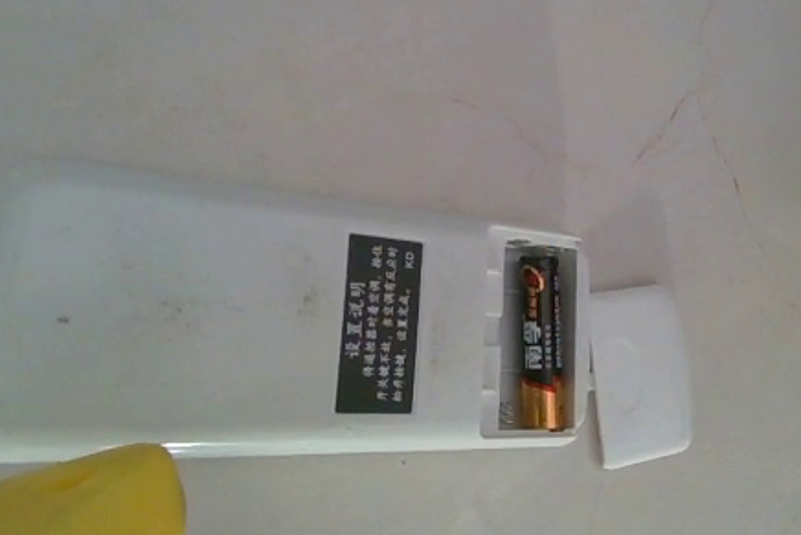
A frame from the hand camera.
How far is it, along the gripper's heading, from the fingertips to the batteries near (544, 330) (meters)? 0.080 m
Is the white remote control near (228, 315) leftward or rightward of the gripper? left
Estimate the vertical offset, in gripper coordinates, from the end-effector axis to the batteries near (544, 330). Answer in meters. 0.033 m down
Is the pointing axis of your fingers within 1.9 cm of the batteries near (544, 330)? no
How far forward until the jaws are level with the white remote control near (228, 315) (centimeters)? 4.6 cm
